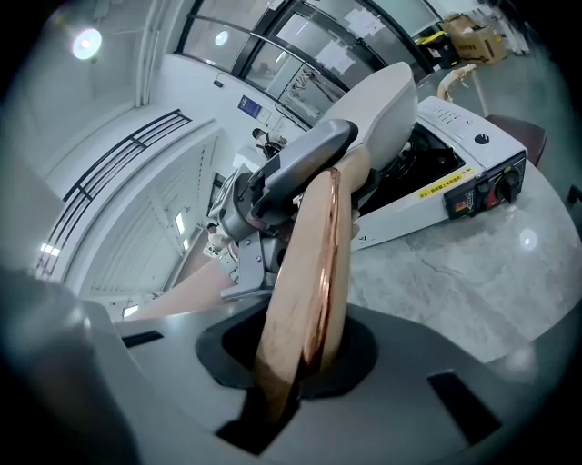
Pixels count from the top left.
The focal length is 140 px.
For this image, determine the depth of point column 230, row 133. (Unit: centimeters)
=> 239.8 centimeters
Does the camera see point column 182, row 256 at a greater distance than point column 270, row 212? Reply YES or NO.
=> YES
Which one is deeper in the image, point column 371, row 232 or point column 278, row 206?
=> point column 371, row 232
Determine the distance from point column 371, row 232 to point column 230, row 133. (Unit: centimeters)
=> 327.1 centimeters
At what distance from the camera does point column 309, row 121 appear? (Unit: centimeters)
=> 207.9 centimeters
